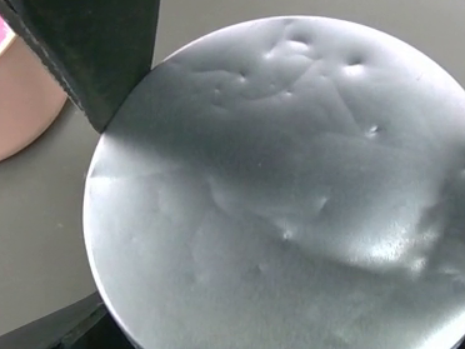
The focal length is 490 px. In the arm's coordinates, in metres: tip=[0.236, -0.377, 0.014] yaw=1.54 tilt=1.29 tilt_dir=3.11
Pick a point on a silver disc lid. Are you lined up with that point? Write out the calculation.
Silver disc lid: at (296, 200)
Spot straight below the gripper: (293, 270)
Offset right in the image ~ 0.001 m
Offset up in the image ~ -0.006 m (as if seen from straight overhead; perspective puts the point's pixel above the landing spot)
Image right, in the arm's axes = (cos(yaw), sin(yaw)) = (cos(1.54), sin(1.54)) = (0.031, 1.000)
Image up, in the arm's axes = (-sin(yaw), cos(yaw)) = (-1.000, 0.031)
Move = offset right * image right + offset up * image up = 0.001 * (0.031, 1.000) + (-0.006) * (-1.000, 0.031) = (0.006, 0.001) m
New position = tip + move = (0.236, -0.377) + (0.006, 0.001) = (0.242, -0.376) m
Length of the move = sqrt(0.006**2 + 0.001**2) = 0.006 m
Lined up (within 0.02 m)? 0.006 < 0.02, so yes
